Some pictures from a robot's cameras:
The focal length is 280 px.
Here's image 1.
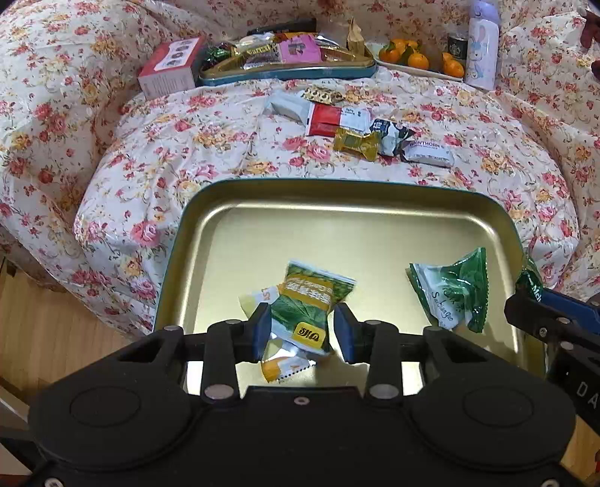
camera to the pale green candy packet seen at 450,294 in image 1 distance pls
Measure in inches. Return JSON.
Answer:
{"value_in": 7.5}
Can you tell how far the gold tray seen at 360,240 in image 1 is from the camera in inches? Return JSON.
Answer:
{"value_in": 9.5}
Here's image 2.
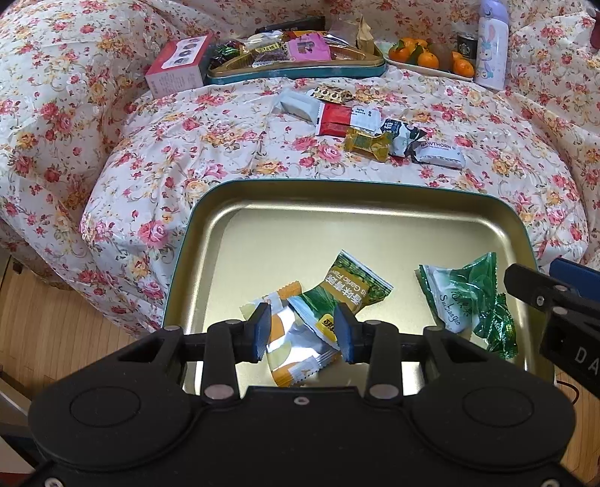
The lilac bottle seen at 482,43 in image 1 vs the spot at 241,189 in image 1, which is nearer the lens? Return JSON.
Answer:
{"value": "spot at 241,189 in image 1"}
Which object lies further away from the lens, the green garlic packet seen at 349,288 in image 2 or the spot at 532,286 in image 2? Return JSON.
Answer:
{"value": "green garlic packet seen at 349,288 in image 2"}
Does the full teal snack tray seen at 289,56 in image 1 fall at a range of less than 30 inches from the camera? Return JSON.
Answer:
{"value": true}
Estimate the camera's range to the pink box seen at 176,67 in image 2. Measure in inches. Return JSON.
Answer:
{"value_in": 13.6}
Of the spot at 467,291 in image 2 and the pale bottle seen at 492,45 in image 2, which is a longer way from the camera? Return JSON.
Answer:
{"value": "pale bottle seen at 492,45 in image 2"}
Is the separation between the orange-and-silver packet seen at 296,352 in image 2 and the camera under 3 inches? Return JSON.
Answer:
{"value": false}
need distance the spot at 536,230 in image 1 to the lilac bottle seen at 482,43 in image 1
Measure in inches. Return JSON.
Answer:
{"value_in": 15.2}
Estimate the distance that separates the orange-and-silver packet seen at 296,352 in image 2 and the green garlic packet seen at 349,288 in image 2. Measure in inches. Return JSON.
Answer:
{"value_in": 2.3}
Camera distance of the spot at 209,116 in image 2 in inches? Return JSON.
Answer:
{"value_in": 13.8}
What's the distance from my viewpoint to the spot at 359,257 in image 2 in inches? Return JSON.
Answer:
{"value_in": 9.1}
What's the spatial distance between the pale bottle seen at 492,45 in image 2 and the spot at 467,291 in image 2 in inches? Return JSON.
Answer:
{"value_in": 19.0}
